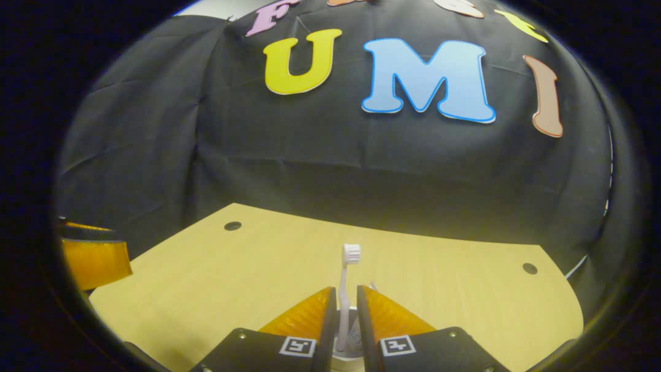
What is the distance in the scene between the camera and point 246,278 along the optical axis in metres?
0.34

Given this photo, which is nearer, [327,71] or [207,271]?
[207,271]

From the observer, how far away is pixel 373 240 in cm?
48.1

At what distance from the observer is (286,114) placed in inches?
25.53

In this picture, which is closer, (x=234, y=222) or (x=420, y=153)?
(x=420, y=153)

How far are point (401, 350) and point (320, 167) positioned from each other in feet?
1.98

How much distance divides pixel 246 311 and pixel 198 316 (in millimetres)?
100

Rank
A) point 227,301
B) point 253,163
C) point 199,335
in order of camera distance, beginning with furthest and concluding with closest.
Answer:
point 253,163, point 227,301, point 199,335

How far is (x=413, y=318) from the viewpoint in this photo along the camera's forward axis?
8.1 centimetres

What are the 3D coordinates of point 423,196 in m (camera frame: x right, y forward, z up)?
(0.247, 0.496, -0.023)

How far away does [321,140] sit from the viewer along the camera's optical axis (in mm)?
614

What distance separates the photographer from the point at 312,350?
2.11 inches

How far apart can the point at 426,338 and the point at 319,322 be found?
0.06m

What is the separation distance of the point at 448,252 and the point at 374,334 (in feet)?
1.39

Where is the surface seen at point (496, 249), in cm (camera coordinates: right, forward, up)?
(43.9, 37.4, -16.9)

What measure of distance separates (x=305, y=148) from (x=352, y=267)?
0.44m

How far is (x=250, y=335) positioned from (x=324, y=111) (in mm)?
625

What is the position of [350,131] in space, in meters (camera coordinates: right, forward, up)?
(0.055, 0.565, 0.179)

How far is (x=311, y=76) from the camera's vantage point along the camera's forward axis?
579mm

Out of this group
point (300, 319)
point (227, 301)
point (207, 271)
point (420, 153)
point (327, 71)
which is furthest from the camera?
point (327, 71)

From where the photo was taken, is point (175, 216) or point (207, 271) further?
point (175, 216)

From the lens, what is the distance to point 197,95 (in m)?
0.75

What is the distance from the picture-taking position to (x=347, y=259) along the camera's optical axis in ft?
0.58
